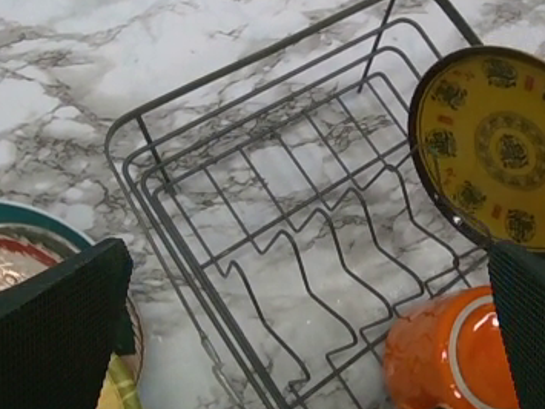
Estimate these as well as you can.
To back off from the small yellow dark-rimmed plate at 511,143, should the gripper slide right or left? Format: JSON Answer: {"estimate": "left"}
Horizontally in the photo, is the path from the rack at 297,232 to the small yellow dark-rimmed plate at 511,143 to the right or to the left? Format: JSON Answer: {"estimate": "right"}
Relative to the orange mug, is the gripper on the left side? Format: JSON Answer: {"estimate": true}
